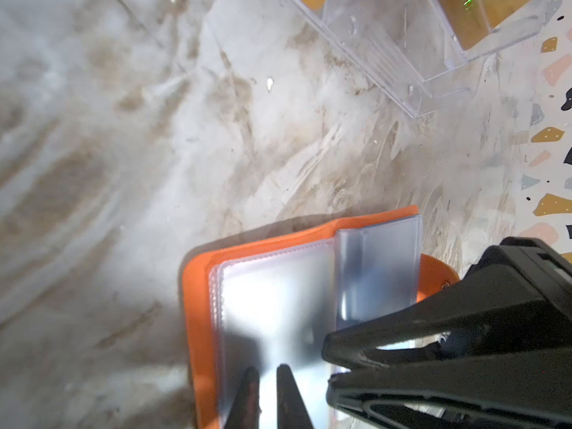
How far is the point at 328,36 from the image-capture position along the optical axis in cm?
11.7

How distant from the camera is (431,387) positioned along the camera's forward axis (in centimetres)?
8.6

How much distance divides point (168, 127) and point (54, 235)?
3.8 cm

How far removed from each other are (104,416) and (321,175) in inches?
4.28

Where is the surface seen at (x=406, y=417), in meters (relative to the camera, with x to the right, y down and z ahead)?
(0.046, 0.073, 0.101)

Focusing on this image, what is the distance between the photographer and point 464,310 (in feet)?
0.342

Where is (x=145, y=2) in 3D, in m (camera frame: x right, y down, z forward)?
(-0.036, -0.050, 0.068)

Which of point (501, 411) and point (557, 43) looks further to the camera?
point (557, 43)

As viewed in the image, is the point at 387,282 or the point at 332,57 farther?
the point at 387,282

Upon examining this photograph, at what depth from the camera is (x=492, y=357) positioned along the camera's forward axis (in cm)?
8.7

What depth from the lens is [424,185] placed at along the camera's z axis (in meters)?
0.205

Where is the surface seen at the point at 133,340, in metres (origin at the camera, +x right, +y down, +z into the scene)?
(-0.044, 0.034, 0.070)

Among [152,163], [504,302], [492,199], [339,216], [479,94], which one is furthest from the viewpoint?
[492,199]

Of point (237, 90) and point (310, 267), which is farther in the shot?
point (310, 267)

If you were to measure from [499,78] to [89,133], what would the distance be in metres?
0.395

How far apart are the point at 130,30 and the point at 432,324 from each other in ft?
0.427

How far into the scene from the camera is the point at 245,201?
94 millimetres

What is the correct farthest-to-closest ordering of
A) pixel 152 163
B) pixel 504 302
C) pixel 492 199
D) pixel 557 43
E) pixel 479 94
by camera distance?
pixel 557 43 > pixel 492 199 > pixel 479 94 > pixel 504 302 > pixel 152 163

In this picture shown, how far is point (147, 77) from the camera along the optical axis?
0.227 feet

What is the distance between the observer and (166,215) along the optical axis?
7.5 centimetres

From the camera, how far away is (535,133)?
0.553 metres

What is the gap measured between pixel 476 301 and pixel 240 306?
91 mm

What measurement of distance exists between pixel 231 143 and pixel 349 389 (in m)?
0.090
